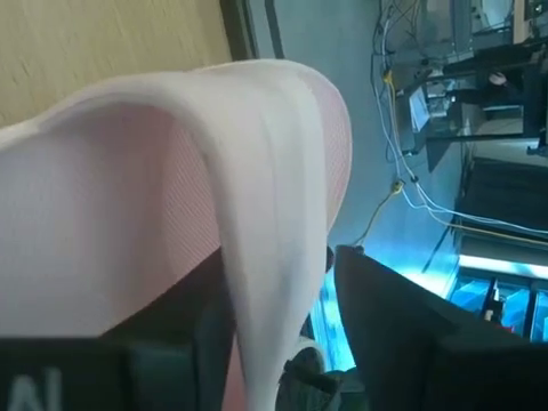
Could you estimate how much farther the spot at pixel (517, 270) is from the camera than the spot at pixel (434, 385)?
3.91 metres
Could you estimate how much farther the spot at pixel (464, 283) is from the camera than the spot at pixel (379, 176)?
1.42 metres
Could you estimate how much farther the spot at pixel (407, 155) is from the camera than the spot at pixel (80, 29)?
2.80 metres
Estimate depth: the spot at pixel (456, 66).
2.79 metres
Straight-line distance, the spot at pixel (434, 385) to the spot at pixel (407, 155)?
3.19 metres
